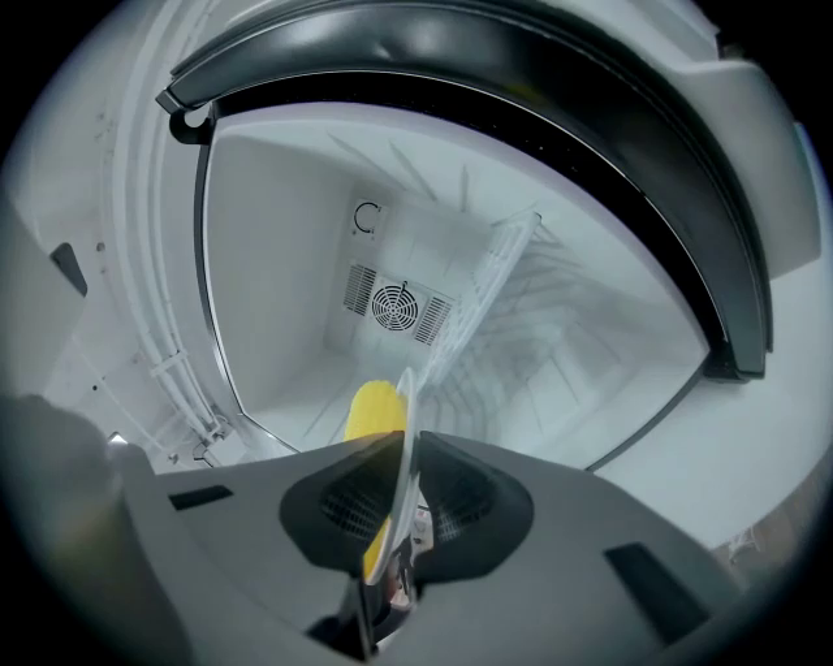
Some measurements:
The estimated width of the round fan vent at pixel (395, 303) is 79 mm.
From the viewpoint of this photo, the round fan vent at pixel (395, 303) is 322 mm away.
